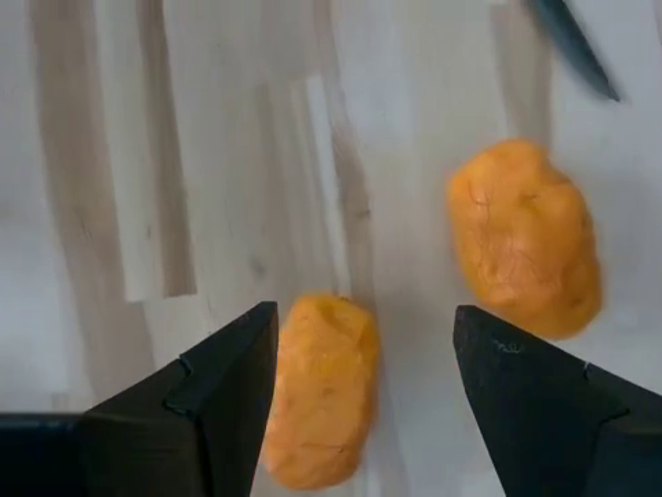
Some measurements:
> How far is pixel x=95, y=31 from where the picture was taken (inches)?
About 10.6 in.
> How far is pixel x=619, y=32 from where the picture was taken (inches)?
About 9.3 in.
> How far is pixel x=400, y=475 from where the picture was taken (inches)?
About 9.4 in.
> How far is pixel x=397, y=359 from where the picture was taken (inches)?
About 9.5 in.
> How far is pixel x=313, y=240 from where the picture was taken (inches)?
About 9.8 in.
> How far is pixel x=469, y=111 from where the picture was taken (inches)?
About 9.6 in.
